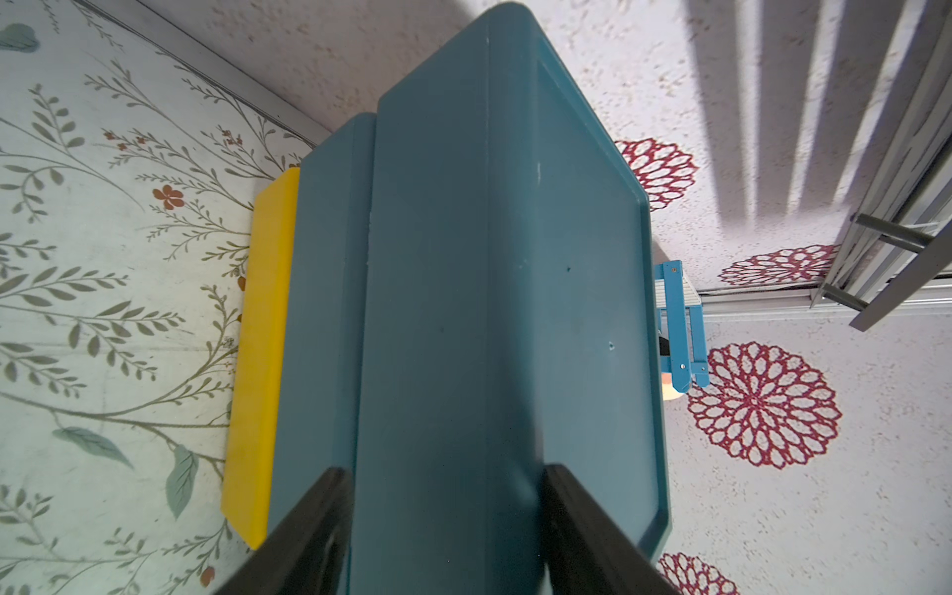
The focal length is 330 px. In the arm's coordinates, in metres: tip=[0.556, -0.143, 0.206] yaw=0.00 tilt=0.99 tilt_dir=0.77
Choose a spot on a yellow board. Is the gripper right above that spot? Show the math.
Yellow board: pixel (249, 459)
Going straight down, the gripper lands at: (453, 482)
Error right in the picture ≈ -0.007 m
Error up in the picture ≈ -0.020 m, after correcting for the viewing angle (in raw pixels, the point is above the landing spot)
Picture right, in the arm's axes = (cos(yaw), sin(yaw)) = (cos(0.00), sin(0.00)) = (1.000, 0.000)
Picture up, in the arm's axes = (-sin(yaw), cos(yaw)) = (0.000, 1.000)
Move = error right × picture right + error up × picture up = -0.007 × (1.000, 0.000) + (-0.020) × (0.000, 1.000) = (-0.007, -0.020) m
Goal = tip + move = (0.556, -0.143) + (-0.007, -0.020) = (0.549, -0.163) m
Distance to move = √((-0.007)² + (-0.020)²) = 0.021 m
Lined up (within 0.02 m)? 0.021 ≥ 0.02, so no
